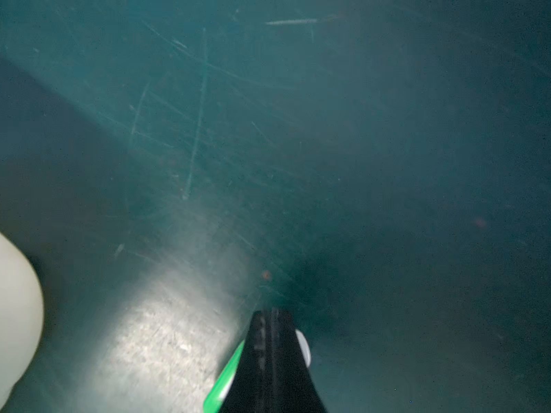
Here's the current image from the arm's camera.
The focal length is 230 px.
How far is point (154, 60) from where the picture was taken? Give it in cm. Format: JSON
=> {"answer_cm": 11.5}
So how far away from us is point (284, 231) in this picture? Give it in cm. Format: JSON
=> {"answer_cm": 11.4}
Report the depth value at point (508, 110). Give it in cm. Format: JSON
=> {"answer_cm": 11.5}
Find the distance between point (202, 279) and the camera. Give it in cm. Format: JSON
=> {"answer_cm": 11.4}
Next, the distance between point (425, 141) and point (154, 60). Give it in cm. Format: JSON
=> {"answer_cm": 14.2}
